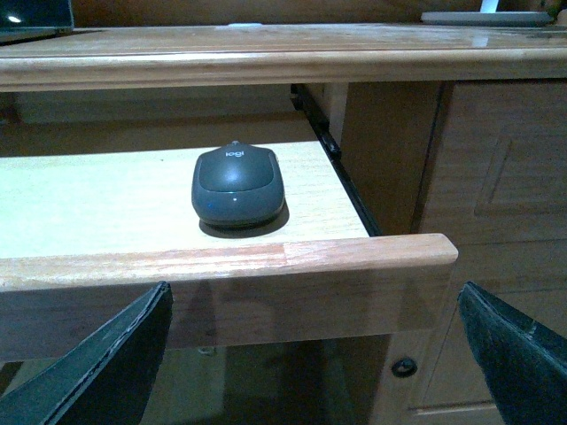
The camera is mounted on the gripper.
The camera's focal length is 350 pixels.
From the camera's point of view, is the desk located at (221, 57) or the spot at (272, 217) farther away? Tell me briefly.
The desk located at (221, 57), by depth.
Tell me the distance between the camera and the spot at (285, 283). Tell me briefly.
That's 6.4 inches.
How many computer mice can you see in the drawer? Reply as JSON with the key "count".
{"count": 1}
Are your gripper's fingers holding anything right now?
No, they're empty.
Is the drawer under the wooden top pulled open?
Yes, the drawer under the wooden top is pulled open.
